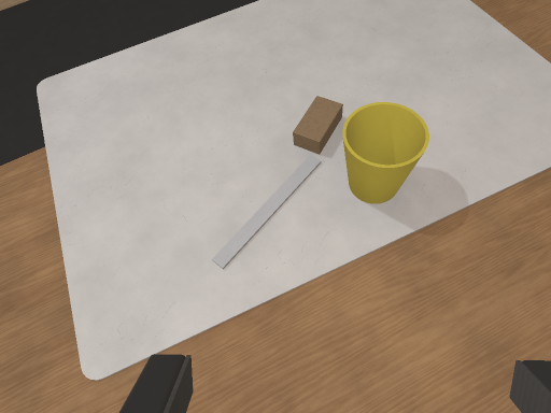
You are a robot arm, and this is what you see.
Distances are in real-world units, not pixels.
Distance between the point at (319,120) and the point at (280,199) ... 3.9 in
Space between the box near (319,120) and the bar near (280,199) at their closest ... 0.2 in
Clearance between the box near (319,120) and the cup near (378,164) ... 1.5 in
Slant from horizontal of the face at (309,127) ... 0°
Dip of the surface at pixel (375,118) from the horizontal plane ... 82°
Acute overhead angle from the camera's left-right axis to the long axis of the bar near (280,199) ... 50°
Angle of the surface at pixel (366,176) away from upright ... 8°
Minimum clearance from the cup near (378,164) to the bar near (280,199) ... 1.4 in
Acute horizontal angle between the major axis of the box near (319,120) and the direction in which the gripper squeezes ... 62°
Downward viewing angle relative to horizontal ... 60°
